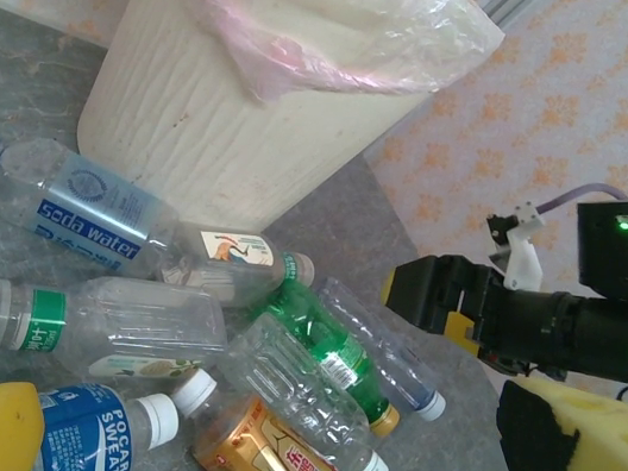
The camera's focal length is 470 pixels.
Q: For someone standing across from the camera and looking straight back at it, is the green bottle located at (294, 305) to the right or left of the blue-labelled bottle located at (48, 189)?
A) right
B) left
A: B
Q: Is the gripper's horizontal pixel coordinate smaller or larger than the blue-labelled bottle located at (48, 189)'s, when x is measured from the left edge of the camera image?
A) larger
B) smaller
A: A
